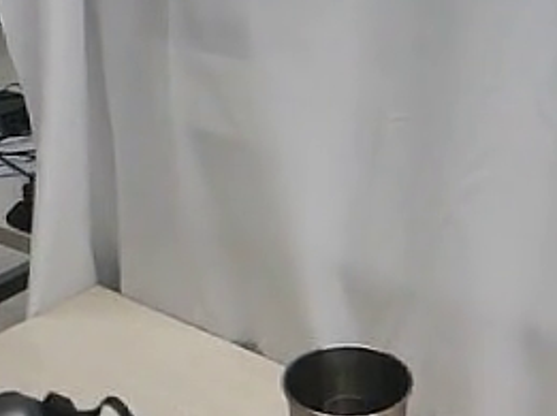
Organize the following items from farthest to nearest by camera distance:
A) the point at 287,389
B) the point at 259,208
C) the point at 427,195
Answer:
1. the point at 259,208
2. the point at 427,195
3. the point at 287,389

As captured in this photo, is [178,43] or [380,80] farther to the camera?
[178,43]

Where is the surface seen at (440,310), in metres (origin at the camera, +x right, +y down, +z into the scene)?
(0.130, 0.082, 0.834)

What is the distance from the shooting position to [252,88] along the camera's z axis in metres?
0.858

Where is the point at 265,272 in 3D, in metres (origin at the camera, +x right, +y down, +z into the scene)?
(-0.011, 0.057, 0.942)

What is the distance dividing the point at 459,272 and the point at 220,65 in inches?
10.14

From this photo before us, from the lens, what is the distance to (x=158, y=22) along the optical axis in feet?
2.938

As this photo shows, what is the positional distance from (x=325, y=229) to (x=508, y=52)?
0.239 metres

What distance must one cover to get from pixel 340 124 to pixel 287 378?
0.218 m

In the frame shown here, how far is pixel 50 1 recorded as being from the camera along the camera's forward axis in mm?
922

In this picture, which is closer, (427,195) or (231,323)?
(427,195)

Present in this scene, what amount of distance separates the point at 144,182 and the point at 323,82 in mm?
258

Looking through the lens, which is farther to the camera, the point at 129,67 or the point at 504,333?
the point at 129,67

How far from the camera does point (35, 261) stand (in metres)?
1.064

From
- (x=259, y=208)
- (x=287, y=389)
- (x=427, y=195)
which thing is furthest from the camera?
(x=259, y=208)

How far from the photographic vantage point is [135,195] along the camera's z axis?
1.019m

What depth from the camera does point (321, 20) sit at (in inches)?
31.08

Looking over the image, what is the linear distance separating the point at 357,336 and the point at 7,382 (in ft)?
1.068

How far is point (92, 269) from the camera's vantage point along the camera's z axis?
111.4 cm

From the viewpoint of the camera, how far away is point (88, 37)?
963mm

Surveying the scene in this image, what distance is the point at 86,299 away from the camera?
111.1 centimetres

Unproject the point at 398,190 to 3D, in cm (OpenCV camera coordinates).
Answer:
(9.2, -1.3, 80.9)

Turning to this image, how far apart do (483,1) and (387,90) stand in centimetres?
10.8
